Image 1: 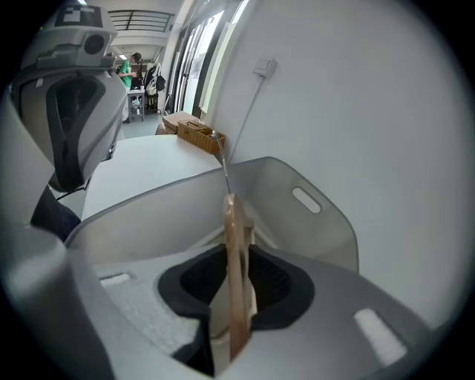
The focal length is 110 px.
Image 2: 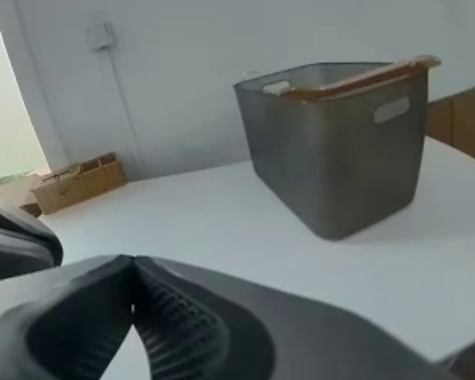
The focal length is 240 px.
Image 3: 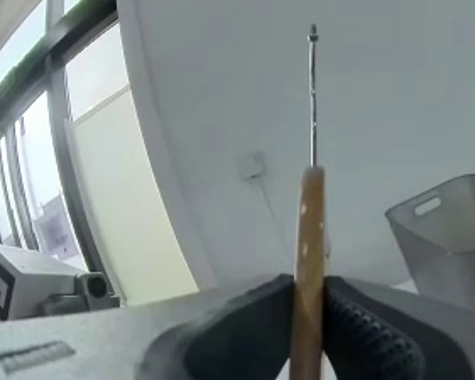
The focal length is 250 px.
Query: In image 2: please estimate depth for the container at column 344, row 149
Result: About 0.343 metres.
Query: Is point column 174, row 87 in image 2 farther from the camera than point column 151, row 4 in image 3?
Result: No.
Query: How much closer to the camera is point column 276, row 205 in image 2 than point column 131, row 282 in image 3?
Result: 1.087 metres.
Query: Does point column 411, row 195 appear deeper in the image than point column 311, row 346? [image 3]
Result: Yes.
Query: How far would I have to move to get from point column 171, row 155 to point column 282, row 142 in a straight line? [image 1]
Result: About 0.527 metres.
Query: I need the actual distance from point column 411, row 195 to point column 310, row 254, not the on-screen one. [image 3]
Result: About 0.791 metres.
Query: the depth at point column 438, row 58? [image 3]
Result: About 0.604 metres.
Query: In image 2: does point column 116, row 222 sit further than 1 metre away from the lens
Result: No.
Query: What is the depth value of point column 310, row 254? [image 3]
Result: About 0.106 metres.
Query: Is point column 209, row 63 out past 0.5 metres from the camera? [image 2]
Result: Yes.
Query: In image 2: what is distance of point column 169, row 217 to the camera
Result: About 0.561 metres.
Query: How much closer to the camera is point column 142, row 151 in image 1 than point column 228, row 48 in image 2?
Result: 0.260 metres.
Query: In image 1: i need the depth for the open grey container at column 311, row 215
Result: About 0.243 metres.
